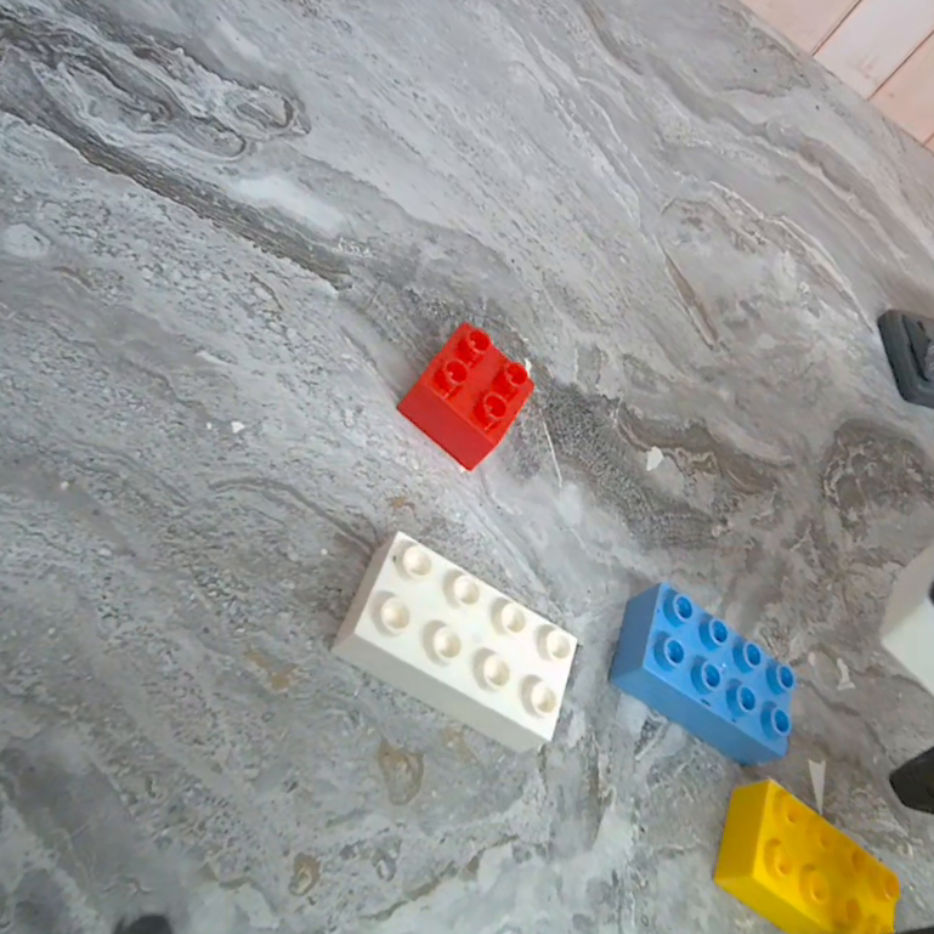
The white lego brick at pixel (432, 628) — real length, in centimeters? No need to be exact. Write numbers in words. six centimetres
Roughly how long would you say the long blue brick at pixel (692, 668) is, in centimeters? No need to be exact. Write numbers in words. seven centimetres
Does the long blue brick at pixel (692, 668) stretch wider than 7.6 centimetres? (yes/no) no
